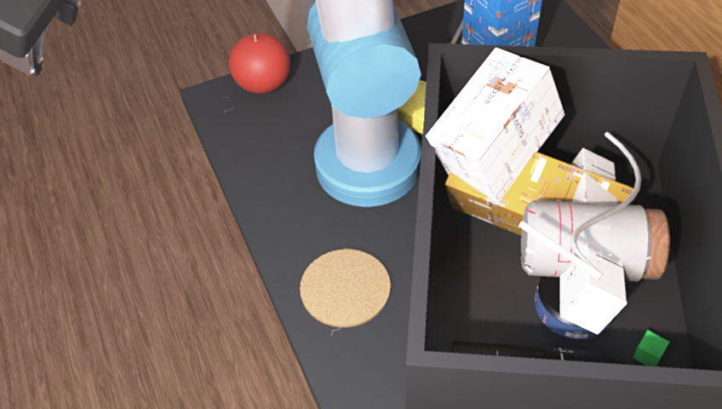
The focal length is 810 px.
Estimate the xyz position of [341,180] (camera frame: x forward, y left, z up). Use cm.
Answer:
(96.3, 2.3, 2.9)

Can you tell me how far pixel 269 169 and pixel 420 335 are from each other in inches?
16.40

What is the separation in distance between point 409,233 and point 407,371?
307mm

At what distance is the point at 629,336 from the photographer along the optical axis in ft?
2.795

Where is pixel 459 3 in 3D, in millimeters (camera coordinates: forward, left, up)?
(1220, -148, 302)

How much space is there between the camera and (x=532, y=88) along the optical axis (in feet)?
2.541

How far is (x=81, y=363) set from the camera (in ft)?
5.376

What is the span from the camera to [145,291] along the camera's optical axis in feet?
5.712

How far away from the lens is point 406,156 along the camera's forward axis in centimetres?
98.3

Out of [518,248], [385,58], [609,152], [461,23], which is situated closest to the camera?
[385,58]

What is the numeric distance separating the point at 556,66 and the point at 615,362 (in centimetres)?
32.7

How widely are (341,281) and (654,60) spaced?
418mm

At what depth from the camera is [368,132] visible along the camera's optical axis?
36.08 inches

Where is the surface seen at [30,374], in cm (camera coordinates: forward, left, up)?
(162.8, 66.4, -34.1)

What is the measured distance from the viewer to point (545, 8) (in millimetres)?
1205

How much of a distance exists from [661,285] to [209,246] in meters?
1.136

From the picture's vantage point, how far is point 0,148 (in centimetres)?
202.9

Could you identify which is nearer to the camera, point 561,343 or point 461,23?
point 561,343

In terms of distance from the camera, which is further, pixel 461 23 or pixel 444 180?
pixel 461 23

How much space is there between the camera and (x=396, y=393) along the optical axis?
826 millimetres

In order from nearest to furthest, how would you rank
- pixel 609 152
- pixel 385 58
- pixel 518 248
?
pixel 385 58
pixel 518 248
pixel 609 152

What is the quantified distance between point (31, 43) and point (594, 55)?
56.8 centimetres
